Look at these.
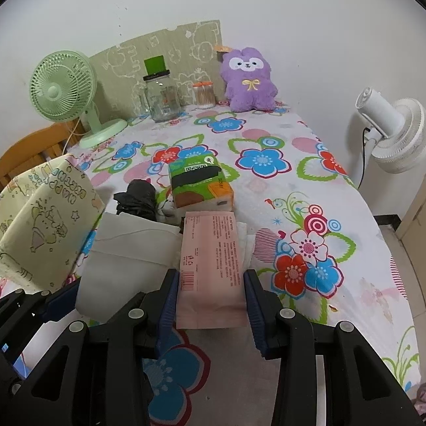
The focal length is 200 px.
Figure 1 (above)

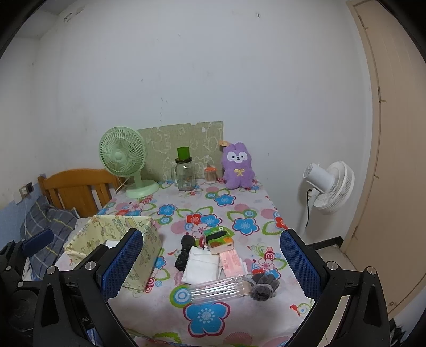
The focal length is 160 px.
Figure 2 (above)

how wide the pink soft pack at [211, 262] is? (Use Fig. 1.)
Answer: 3.8 cm
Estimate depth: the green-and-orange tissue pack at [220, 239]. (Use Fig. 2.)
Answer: 35.7 cm
